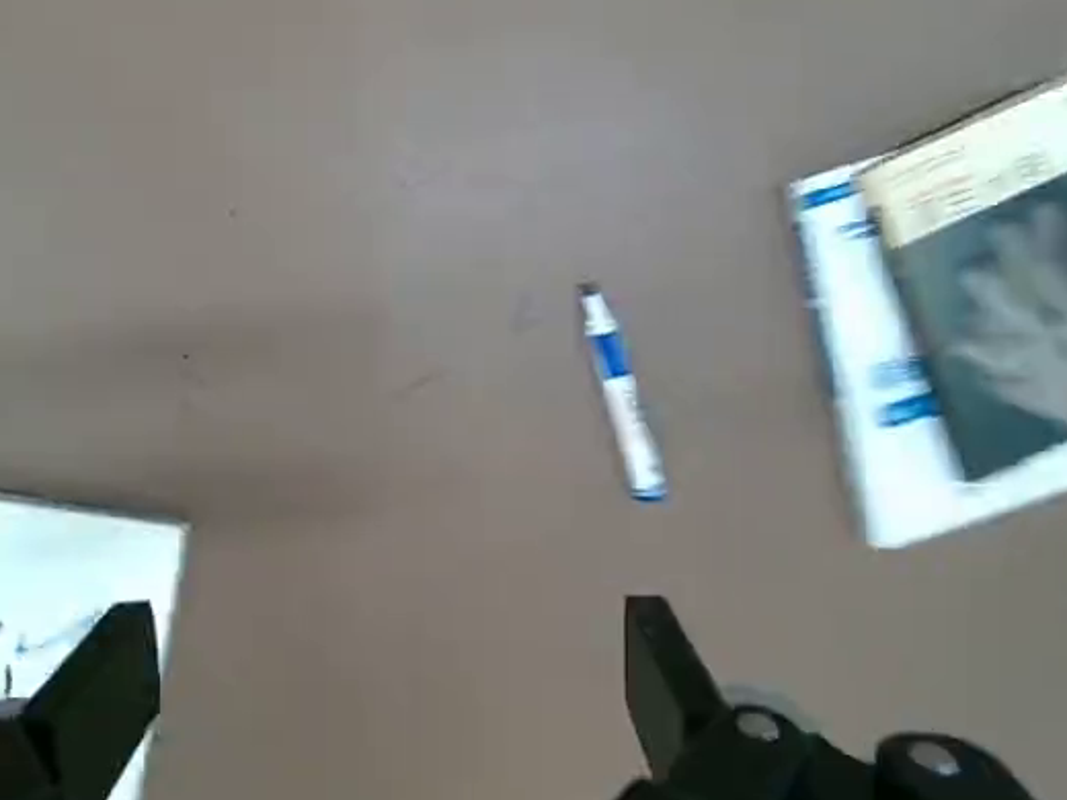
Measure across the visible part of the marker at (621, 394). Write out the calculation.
True size ≈ 13.7 cm
Opposite edges: (590, 284), (652, 499)
Apparent size = √((652 − 590)² + (499 − 284)²) = 224 px
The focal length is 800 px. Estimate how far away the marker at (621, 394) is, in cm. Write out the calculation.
Depth = focal length × true size / apparent size = 800 × 13.7 / 224 = 48.9 cm
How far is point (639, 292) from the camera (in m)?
0.48
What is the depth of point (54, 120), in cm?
43.4
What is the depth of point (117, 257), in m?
0.44
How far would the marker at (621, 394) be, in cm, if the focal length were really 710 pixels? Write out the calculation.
Depth = focal length × true size / apparent size = 710 × 13.7 / 224 = 43.4 cm
